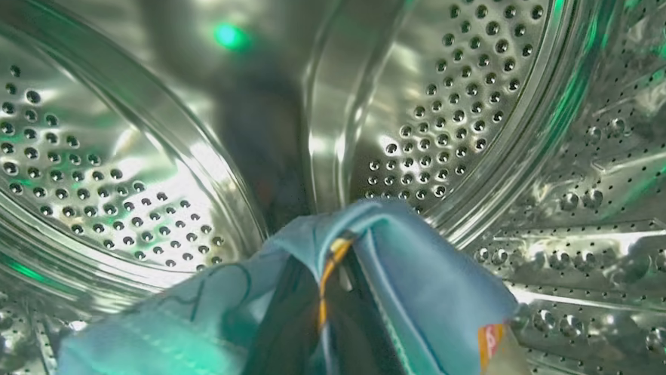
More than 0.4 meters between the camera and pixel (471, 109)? no
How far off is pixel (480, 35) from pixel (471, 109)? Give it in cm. 5.7 centimeters
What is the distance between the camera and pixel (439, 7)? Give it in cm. 26.2 centimeters
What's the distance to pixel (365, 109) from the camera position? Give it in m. 0.293 meters
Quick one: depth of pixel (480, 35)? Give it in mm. 269 millimeters
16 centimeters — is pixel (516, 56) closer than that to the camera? no
